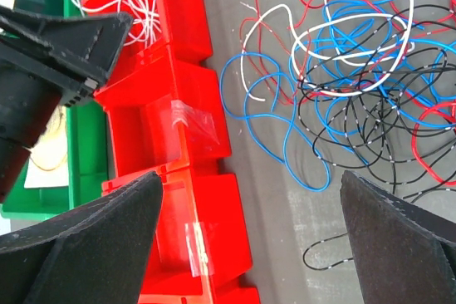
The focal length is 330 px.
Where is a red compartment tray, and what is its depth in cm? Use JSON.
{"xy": [164, 110], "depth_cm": 42.4}
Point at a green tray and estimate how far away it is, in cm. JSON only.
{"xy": [29, 204], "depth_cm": 57.5}
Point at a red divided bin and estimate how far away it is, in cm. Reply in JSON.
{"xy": [201, 247], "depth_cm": 28.2}
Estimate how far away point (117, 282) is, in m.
0.100
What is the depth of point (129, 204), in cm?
10.9
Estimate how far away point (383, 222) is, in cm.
10.0
